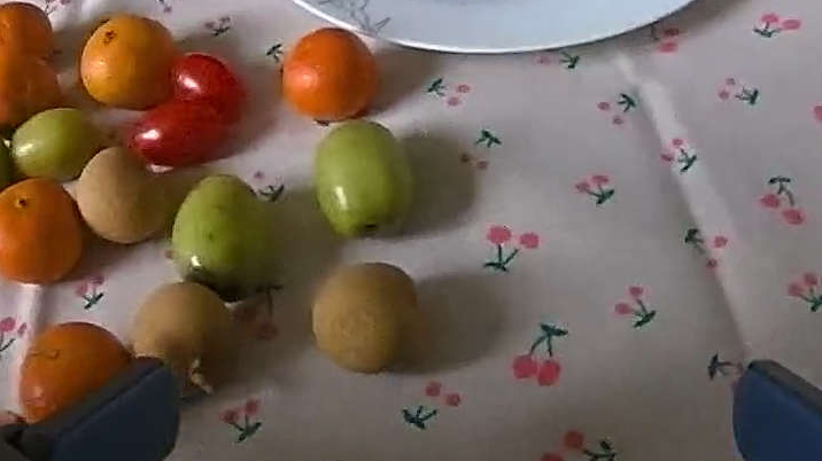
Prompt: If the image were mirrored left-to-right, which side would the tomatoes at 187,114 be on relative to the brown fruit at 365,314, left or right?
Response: right

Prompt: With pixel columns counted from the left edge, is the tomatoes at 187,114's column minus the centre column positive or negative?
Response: negative

